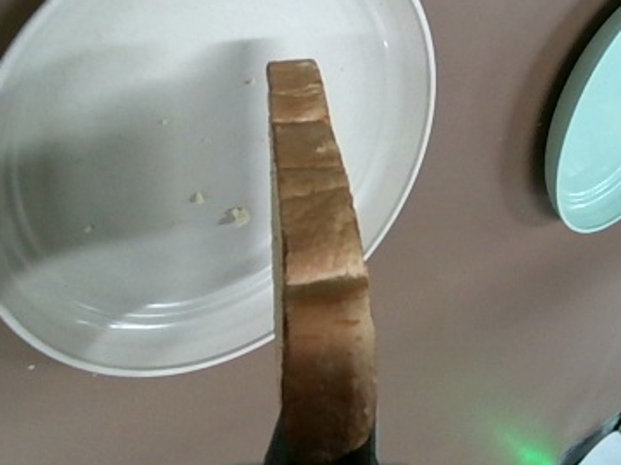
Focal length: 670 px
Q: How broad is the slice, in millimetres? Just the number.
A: 16
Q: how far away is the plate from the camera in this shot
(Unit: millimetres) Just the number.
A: 277
